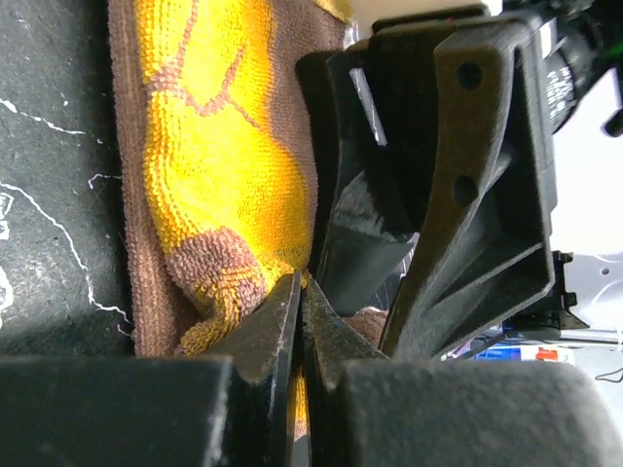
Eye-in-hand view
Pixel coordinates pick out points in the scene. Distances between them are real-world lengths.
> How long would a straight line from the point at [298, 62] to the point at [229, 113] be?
5.1 cm
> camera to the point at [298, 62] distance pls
16.5 cm
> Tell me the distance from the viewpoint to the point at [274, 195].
14.7 cm
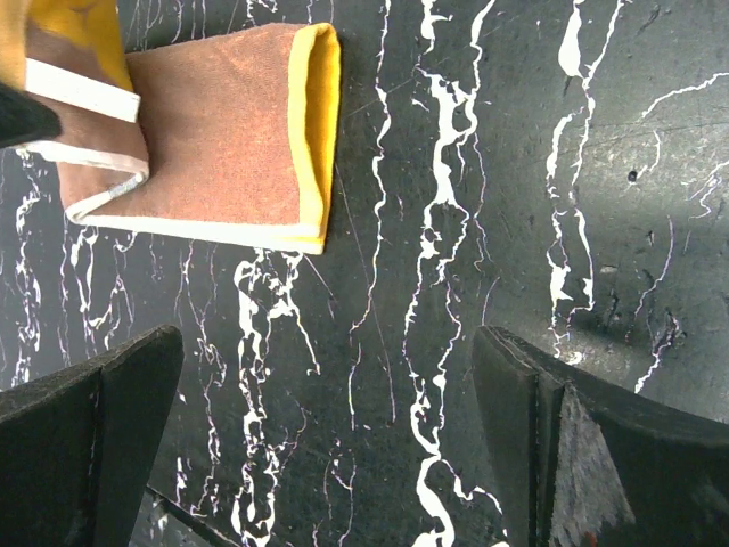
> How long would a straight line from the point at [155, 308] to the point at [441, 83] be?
27.6 cm
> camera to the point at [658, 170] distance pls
19.9 cm
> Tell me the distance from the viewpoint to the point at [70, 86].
25.6 cm
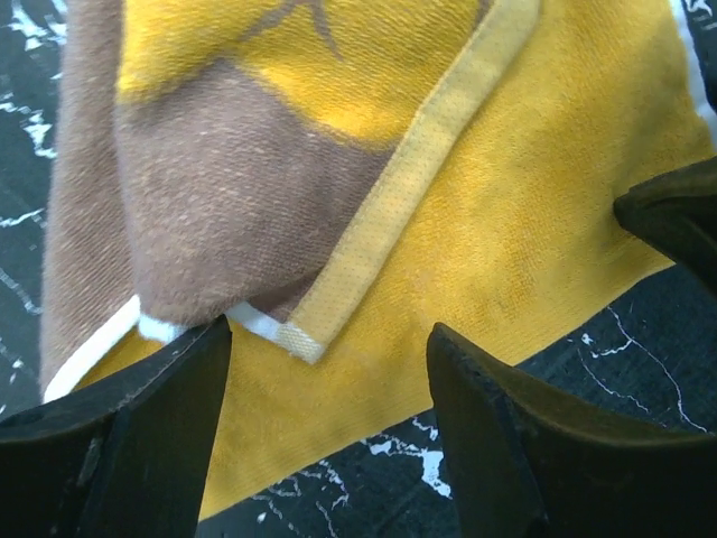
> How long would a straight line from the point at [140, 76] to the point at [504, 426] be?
12.6 cm
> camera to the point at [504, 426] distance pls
8.2 cm
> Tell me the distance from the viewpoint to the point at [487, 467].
9.2 cm
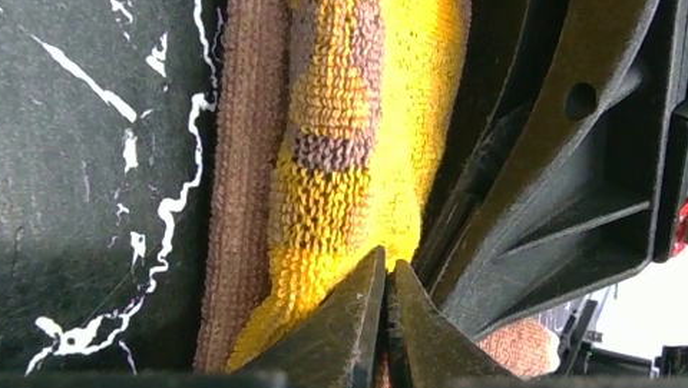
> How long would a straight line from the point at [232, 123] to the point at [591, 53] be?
8.6 cm
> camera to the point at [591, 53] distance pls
14.1 cm
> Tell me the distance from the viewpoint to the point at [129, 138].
9.6 cm
